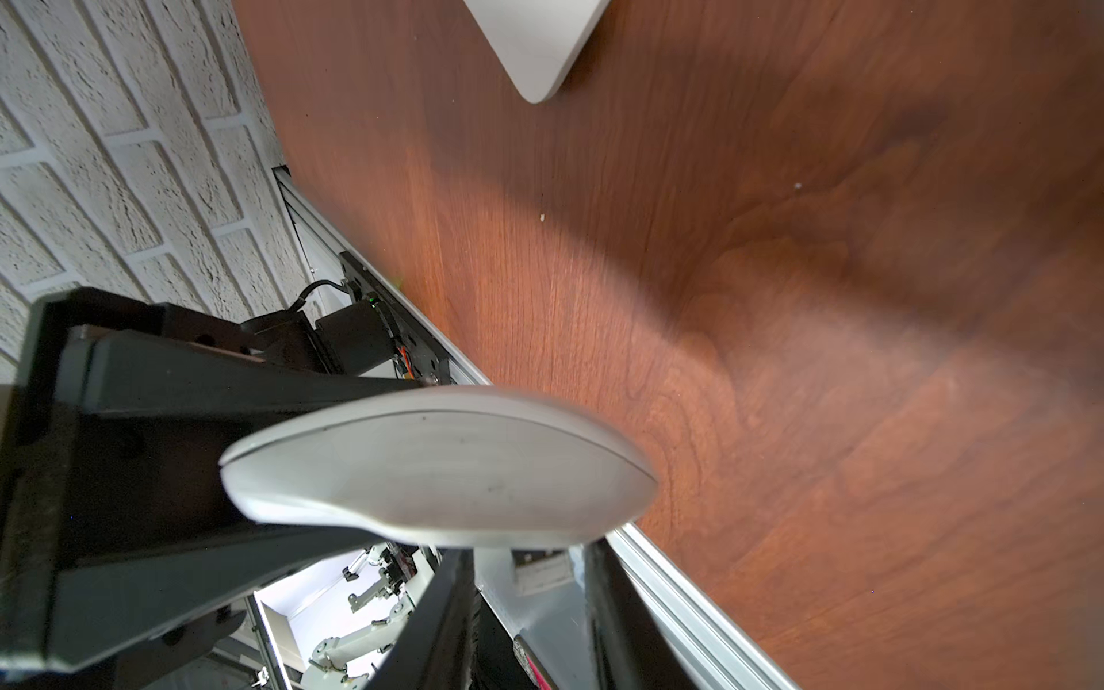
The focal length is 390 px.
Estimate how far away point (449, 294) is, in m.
0.28
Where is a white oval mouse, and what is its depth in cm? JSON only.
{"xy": [435, 472], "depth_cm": 8.1}
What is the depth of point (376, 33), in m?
0.21
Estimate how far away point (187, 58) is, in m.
0.42
